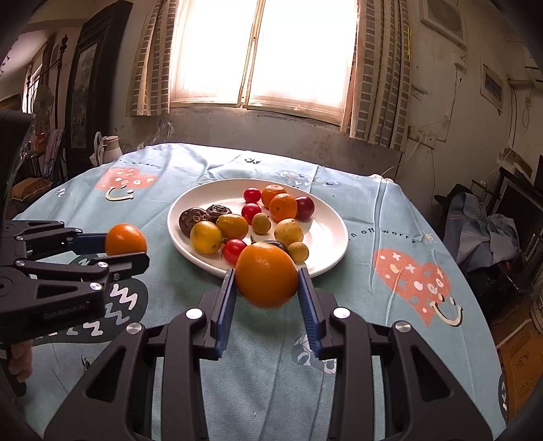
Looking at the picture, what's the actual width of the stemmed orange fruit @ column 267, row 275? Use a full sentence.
The real width of the stemmed orange fruit @ column 267, row 275 is roughly 3.3 cm.
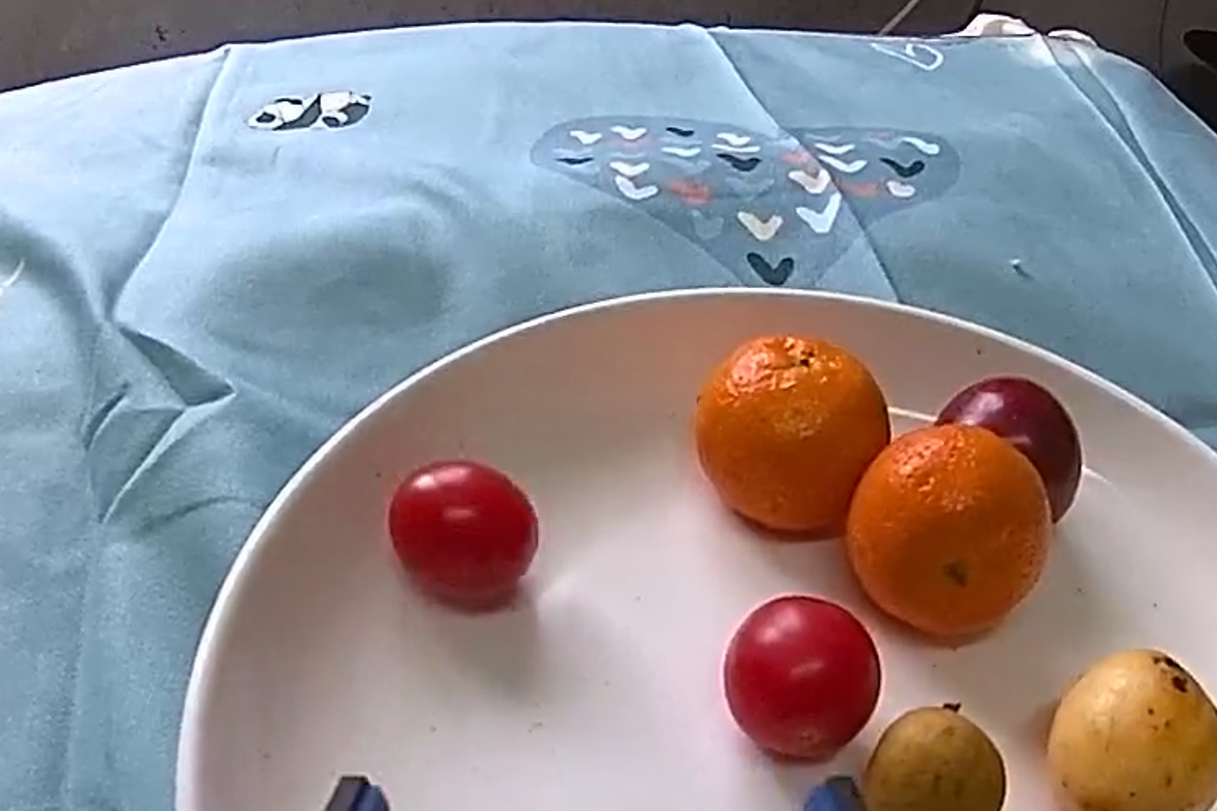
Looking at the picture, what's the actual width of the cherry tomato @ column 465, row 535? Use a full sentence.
The real width of the cherry tomato @ column 465, row 535 is roughly 3.1 cm.
